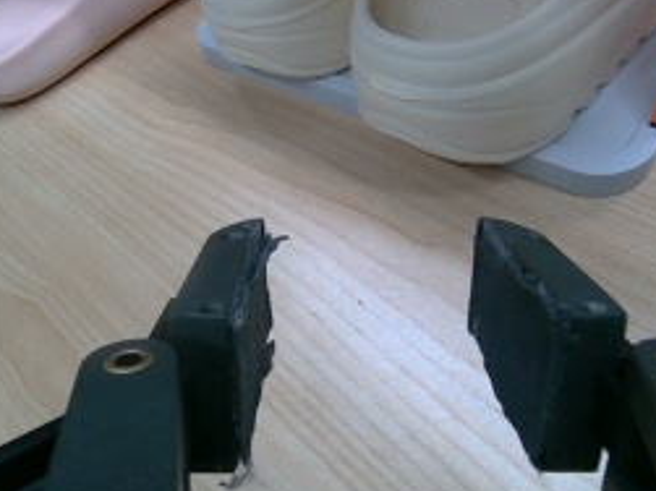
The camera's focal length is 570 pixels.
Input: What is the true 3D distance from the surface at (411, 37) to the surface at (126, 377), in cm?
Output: 18.3 centimeters
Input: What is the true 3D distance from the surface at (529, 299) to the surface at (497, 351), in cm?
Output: 1.7 centimeters
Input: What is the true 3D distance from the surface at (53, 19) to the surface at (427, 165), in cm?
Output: 23.9 centimeters
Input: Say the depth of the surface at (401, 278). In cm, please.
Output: 21.0 centimeters
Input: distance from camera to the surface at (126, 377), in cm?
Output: 6.7 centimeters
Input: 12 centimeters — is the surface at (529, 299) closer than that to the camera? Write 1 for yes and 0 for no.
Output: 1
